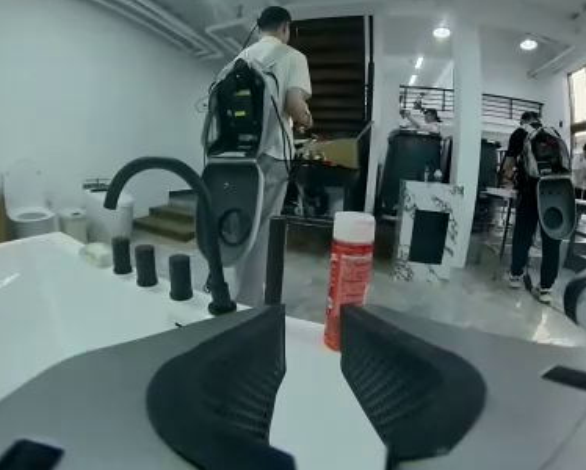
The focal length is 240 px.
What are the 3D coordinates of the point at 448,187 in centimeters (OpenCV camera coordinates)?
(140.6, -38.8, 184.2)

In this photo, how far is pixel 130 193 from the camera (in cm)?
318.5

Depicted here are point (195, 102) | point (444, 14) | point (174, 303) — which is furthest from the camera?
point (195, 102)

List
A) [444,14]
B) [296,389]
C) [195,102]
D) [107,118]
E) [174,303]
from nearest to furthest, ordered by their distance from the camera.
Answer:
[296,389] < [174,303] < [444,14] < [107,118] < [195,102]

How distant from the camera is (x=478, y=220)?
257.9 cm

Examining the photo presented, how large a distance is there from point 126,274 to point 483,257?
3.550 m

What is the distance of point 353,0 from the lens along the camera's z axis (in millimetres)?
1977

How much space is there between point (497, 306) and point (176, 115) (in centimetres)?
506.5

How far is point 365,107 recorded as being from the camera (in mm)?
3868

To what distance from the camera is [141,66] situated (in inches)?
104.09

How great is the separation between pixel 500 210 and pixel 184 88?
18.103 feet

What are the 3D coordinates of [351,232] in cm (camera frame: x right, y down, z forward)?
(8.7, -0.2, 34.9)

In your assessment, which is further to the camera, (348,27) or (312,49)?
(312,49)

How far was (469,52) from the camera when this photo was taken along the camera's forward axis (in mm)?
1771

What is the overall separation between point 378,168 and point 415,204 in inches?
44.39

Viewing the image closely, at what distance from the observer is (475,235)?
251.9cm

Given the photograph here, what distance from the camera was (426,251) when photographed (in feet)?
6.733

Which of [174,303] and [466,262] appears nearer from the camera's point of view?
[174,303]

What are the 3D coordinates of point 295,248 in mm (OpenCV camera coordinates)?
(28, 164, 2917)

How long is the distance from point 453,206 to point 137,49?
176.43 inches

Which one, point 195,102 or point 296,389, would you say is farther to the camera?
point 195,102

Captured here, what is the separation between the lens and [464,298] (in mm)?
1823

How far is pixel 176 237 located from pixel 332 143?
2320 millimetres
